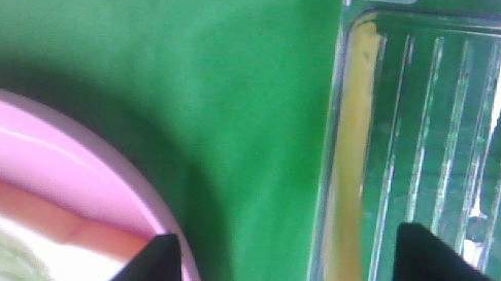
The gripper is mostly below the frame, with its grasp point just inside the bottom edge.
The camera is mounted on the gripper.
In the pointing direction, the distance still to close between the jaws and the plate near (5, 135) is 10.3 cm.
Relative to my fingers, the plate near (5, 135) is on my left.
